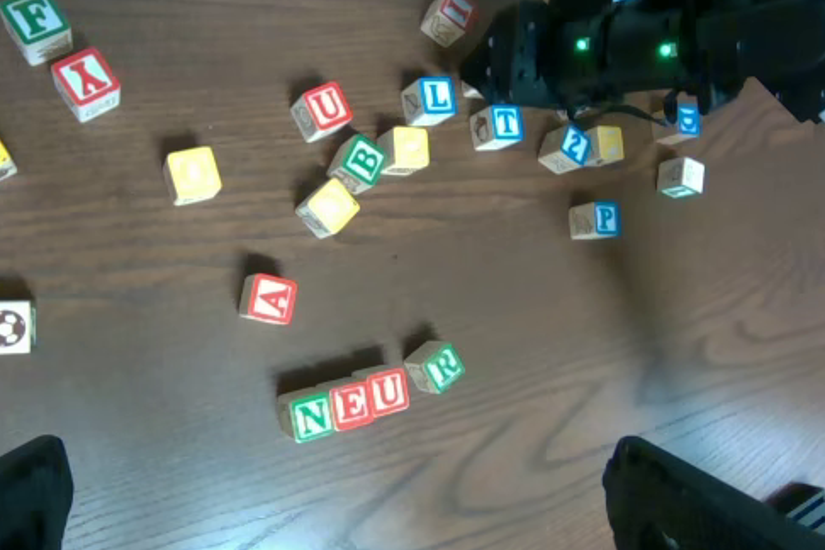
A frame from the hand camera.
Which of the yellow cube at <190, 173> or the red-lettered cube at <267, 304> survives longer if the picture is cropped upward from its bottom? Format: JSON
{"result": "the yellow cube"}
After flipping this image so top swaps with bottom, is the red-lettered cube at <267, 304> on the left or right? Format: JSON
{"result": "left"}
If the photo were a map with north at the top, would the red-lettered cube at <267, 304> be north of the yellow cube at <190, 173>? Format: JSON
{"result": "no"}
